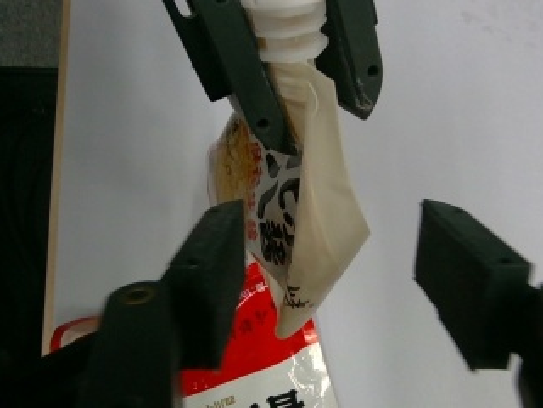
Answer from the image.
<question>How far back from the lens is point [133, 92]? (in cm) No need to be exact. Tell me briefly.</question>
<answer>From the lens, point [133, 92] is about 26 cm away.</answer>
<question>Tell me the distance between the camera and point [418, 162]. (in cm) No need to be exact. Use a full sentence.</question>
<answer>The distance between the camera and point [418, 162] comes out to 29 cm.</answer>
<question>Is the gap between the camera and point [240, 390] smaller than 9.4 cm? Answer yes or no.</question>
<answer>No.</answer>
<question>Depth to point [340, 357], please. (in cm) No need to be exact. Tell me briefly.</question>
<answer>The depth at point [340, 357] is 25 cm.</answer>
<question>hey which is further back, point [202, 235] or point [331, 305]
Use a full sentence.</question>
<answer>Of point [202, 235] and point [331, 305], the more distant from the viewpoint is point [331, 305].</answer>
<question>For this image, determine the depth of point [7, 58]. (in cm) No need to be exact. Tell me briefly.</question>
<answer>In camera coordinates, point [7, 58] has a depth of 93 cm.</answer>
